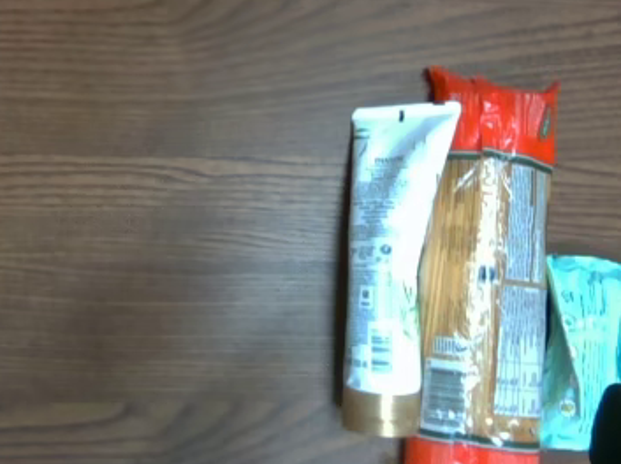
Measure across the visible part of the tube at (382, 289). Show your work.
Actual size ≈ 20.9 cm
Edge pixels: (363, 433), (407, 106)
Size in the image = √((407 − 363)² + (433 − 106)²) = 330 px
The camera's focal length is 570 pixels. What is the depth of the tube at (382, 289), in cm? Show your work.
Depth = focal length × actual size / size in the image = 570 × 20.9 / 330 = 36.1 cm
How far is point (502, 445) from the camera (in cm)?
34.7
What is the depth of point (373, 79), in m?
0.41
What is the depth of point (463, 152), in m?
0.37
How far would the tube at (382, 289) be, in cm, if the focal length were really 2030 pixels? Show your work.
Depth = focal length × actual size / size in the image = 2030 × 20.9 / 330 = 128.6 cm
